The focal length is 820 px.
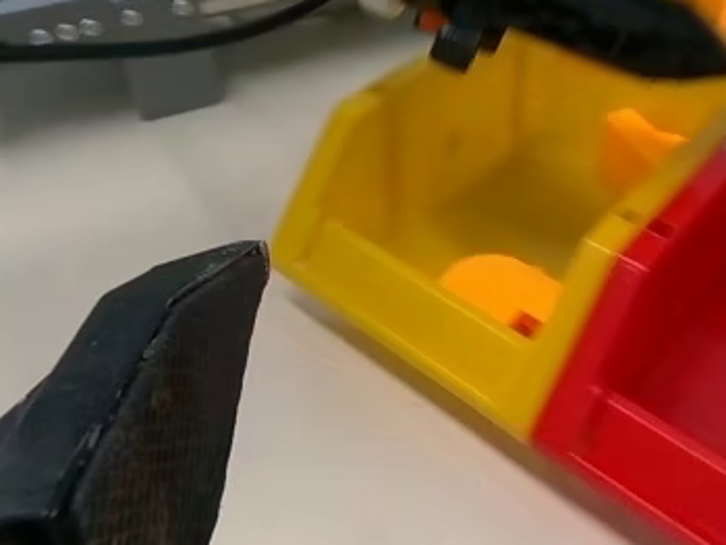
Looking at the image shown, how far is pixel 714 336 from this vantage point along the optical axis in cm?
29.1

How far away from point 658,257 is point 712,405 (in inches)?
3.02

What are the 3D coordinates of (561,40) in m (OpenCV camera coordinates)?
(0.060, -0.071, 0.239)

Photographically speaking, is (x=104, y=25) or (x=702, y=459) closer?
(x=702, y=459)

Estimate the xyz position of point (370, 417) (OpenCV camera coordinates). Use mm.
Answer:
(3, 50, 292)

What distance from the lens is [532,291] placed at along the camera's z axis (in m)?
0.271

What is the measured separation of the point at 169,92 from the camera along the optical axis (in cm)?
41.1

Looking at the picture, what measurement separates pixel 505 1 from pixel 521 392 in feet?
0.388

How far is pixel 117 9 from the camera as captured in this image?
375 mm

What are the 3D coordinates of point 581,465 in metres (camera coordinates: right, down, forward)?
(0.064, 0.056, 0.238)

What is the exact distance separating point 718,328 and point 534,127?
0.125 metres

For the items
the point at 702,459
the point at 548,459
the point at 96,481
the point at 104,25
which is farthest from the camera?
the point at 104,25

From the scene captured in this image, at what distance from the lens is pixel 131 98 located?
436 mm

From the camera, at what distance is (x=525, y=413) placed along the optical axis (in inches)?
9.69

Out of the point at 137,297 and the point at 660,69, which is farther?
the point at 660,69

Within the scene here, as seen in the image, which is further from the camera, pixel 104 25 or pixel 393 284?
pixel 104 25

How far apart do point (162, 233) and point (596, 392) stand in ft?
0.696

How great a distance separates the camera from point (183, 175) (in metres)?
0.395

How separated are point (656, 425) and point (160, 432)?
0.598 ft

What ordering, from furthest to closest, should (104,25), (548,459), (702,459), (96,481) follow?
(104,25) → (548,459) → (702,459) → (96,481)

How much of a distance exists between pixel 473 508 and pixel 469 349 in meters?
0.052

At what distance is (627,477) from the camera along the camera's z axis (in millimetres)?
232

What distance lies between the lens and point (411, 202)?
328 mm
